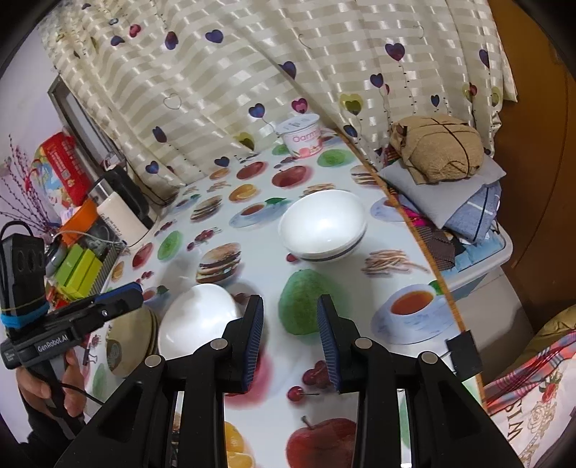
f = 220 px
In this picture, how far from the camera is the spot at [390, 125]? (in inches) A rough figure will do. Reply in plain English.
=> The spot at [390, 125] appears at a camera distance of 23 inches.
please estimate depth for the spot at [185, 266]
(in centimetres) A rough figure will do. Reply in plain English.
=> The distance between the lens and the spot at [185, 266] is 40 centimetres.
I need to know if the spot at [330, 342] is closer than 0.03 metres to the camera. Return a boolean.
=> false
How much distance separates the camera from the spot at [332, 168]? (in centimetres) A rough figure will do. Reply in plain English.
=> The camera is separated from the spot at [332, 168] by 44 centimetres.
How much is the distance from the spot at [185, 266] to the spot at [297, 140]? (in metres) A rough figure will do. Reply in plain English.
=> The segment joining the spot at [185, 266] and the spot at [297, 140] has a length of 0.38 metres.
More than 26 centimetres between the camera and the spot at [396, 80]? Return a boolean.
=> true
